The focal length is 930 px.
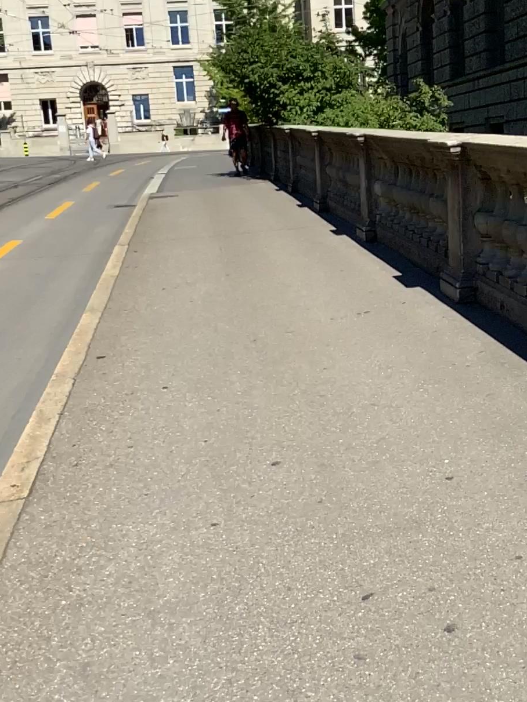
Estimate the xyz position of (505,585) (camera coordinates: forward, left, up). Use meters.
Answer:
(2.60, -0.69, -0.67)

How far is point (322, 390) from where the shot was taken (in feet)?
15.0

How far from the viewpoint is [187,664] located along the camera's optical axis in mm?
2428

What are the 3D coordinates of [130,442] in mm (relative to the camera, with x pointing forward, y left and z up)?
(4107, 581, -405)

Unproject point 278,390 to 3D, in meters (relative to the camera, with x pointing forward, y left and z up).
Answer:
(4.62, -0.08, -0.20)

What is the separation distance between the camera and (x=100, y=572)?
2.98m

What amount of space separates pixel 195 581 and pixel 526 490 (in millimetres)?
1188

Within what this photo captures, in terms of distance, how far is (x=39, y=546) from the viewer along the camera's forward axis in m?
3.24

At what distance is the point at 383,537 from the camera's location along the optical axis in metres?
3.00

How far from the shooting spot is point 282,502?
336cm

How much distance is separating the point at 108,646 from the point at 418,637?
83 centimetres

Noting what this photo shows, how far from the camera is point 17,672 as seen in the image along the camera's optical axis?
247 centimetres

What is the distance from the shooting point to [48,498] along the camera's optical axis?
365 cm

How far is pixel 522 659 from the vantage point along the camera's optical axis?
2270 mm
